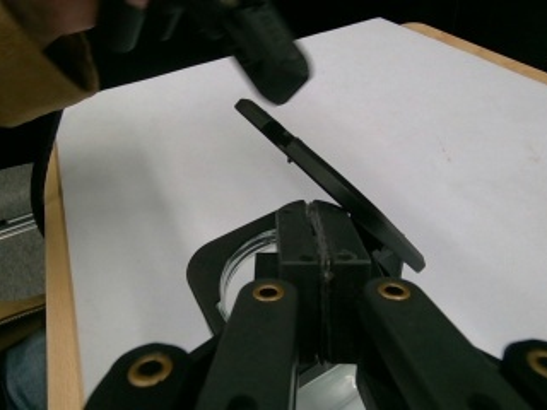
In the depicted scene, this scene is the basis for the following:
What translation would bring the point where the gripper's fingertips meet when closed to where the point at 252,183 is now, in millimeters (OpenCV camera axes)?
(-29, -25, 214)

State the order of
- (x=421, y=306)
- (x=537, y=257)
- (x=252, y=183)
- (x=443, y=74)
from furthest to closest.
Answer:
(x=443, y=74) > (x=252, y=183) > (x=537, y=257) > (x=421, y=306)

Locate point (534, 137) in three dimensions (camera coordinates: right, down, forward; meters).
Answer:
(0.243, -0.063, 0.341)

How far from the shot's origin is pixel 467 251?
256 mm

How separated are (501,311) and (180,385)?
0.759 feet

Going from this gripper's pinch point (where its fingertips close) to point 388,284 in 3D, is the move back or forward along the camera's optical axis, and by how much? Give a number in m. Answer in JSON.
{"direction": "back", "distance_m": 0.040}

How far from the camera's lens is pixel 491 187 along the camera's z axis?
29.9 cm

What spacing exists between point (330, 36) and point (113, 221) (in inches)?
16.14

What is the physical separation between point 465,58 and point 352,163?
0.845 ft

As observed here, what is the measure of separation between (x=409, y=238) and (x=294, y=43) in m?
0.166

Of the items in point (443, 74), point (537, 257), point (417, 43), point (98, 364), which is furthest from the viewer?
point (417, 43)

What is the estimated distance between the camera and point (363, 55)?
0.489 metres

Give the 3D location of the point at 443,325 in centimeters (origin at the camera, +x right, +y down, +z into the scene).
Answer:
(2.8, 2.0, 6.0)

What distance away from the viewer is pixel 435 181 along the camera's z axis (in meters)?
0.308

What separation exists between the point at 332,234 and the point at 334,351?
0.085 ft

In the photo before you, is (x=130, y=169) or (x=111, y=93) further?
(x=111, y=93)

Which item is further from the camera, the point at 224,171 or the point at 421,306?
the point at 224,171

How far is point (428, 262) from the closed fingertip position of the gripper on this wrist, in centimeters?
17.2

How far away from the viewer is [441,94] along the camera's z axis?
0.404 metres

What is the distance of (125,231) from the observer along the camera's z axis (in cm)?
29.2

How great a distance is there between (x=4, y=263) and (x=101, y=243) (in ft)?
3.741

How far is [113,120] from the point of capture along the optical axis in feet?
1.356

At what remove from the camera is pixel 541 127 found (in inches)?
13.79

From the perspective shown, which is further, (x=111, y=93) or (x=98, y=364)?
(x=111, y=93)

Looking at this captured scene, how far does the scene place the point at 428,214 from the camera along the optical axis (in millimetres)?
283

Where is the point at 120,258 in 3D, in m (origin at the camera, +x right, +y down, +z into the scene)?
(-0.112, 0.039, 0.273)

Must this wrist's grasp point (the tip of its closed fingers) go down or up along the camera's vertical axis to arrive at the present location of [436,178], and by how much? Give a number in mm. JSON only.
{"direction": "up", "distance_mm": 29}
